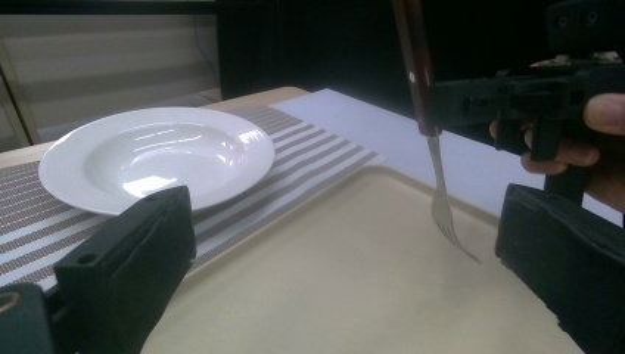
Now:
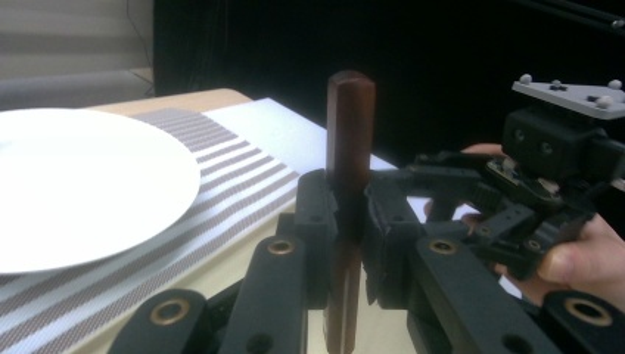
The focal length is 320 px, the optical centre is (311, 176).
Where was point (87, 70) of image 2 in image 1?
[168, 96]
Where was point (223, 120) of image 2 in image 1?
[288, 109]
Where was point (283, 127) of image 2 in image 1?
[344, 111]
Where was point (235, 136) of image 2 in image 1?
[300, 121]
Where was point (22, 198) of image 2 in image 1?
[139, 175]
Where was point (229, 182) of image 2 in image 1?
[299, 157]
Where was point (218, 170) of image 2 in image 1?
[288, 148]
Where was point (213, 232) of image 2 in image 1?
[289, 196]
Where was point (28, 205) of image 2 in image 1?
[143, 180]
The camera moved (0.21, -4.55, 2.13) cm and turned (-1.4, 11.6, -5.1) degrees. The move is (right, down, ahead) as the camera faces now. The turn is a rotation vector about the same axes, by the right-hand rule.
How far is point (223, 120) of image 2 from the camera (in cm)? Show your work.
Match in image 1: (288, 109)
Lens distortion: small
With the camera's turn undone = (288, 109) rotated by (1.4, -11.6, 5.1) degrees = (228, 94)
Disparity in y = 94 - 120 = -26 px
Pixels from centre = 94 - 176 = -82 px
Depth = (focal length × move down - pixels from centre × move ahead) / disparity = (320 × (-4.55) - (-82) × 2.13) / (-26) = (-1456 - (-174.66)) / (-26) = -1281.34 / (-26) = 49.3 cm
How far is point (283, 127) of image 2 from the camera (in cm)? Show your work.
Match in image 1: (344, 111)
Lens distortion: small
With the camera's turn undone = (344, 111) rotated by (1.4, -11.6, 5.1) degrees = (285, 103)
Disparity in y = 103 - 127 = -24 px
Pixels from centre = 103 - 176 = -73 px
Depth = (focal length × move down - pixels from centre × move ahead) / disparity = (320 × (-4.55) - (-73) × 2.13) / (-24) = (-1456 - (-155.49)) / (-24) = -1300.51 / (-24) = 54.2 cm
